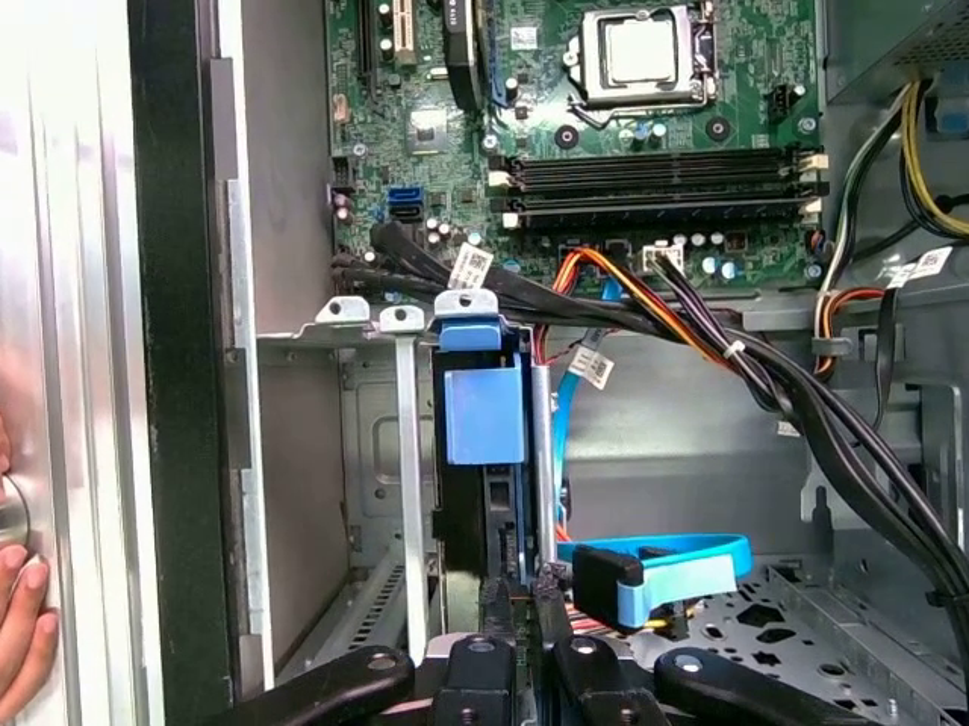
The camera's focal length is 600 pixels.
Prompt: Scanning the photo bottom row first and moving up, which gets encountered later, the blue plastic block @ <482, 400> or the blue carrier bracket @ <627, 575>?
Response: The blue plastic block.

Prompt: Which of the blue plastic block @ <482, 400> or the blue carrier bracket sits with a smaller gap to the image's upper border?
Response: The blue plastic block.

